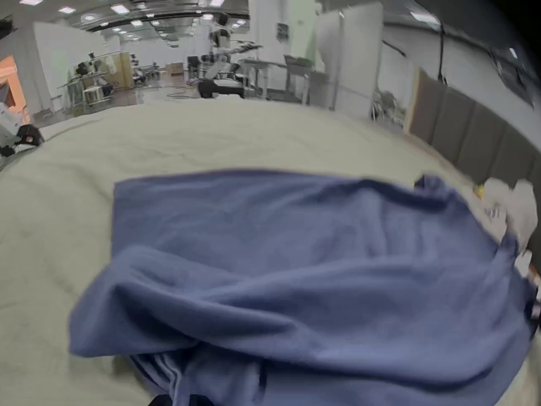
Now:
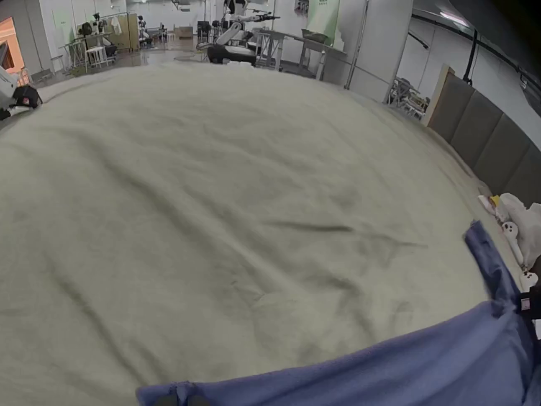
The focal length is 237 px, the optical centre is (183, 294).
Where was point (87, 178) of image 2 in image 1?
[83, 202]
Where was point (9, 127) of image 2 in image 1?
[14, 163]
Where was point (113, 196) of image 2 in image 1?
[104, 215]
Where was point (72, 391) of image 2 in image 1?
[61, 364]
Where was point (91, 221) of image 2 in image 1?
[85, 235]
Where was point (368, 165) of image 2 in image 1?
[336, 174]
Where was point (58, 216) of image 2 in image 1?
[58, 232]
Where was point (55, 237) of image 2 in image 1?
[55, 248]
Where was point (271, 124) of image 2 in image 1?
[244, 149]
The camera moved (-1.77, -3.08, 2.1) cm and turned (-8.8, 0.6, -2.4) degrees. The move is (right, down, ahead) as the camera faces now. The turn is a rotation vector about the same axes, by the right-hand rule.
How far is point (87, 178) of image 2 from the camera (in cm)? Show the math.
In image 1: (83, 202)
Lens distortion: too large to triangulate
Depth: about 18.6 cm
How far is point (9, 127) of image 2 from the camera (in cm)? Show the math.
In image 1: (14, 163)
Lens distortion: too large to triangulate
Depth: about 32.3 cm
